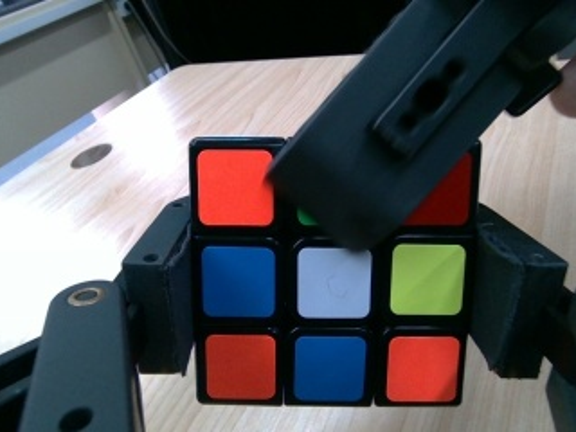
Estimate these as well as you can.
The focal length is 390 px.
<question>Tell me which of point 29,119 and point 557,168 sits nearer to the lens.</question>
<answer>Of point 557,168 and point 29,119, the one nearer the lens is point 557,168.</answer>
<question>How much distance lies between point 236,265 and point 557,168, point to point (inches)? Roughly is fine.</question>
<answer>The straight-line distance between point 236,265 and point 557,168 is 10 inches.</answer>
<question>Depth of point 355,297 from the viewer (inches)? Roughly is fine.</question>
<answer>The camera is separated from point 355,297 by 3 inches.</answer>
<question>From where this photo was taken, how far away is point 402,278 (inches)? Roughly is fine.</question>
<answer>The distance between the lens and point 402,278 is 3 inches.</answer>
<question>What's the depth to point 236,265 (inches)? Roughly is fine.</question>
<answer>The camera is separated from point 236,265 by 3 inches.</answer>
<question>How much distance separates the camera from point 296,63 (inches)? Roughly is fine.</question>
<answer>From the lens, point 296,63 is about 20 inches away.</answer>
